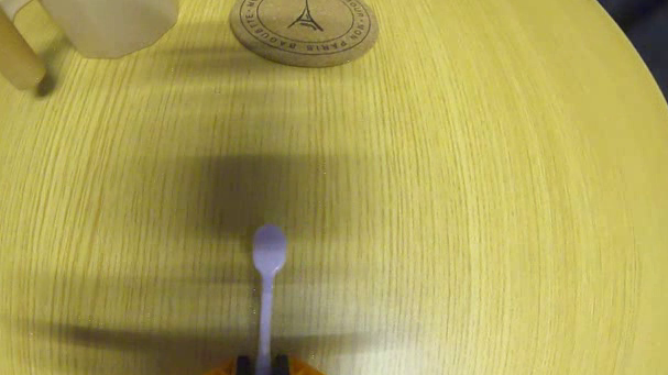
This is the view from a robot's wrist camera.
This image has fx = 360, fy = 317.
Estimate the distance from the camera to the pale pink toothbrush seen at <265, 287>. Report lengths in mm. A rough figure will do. around 142 mm
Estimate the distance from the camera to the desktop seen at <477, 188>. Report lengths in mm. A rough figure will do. around 180 mm
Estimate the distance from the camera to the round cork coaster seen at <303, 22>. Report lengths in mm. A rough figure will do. around 194 mm
